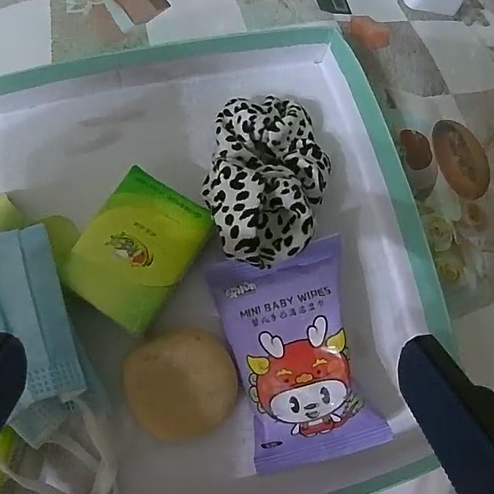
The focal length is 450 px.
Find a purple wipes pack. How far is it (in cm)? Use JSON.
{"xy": [296, 348], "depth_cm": 18.4}
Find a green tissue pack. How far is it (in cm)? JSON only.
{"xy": [135, 253], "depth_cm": 19.1}
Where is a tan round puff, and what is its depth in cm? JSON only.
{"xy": [179, 384], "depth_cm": 18.3}
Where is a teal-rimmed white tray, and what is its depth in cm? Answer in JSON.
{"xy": [92, 66], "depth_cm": 23.1}
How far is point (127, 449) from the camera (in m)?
0.18
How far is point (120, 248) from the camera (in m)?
0.19
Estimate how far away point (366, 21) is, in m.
0.28
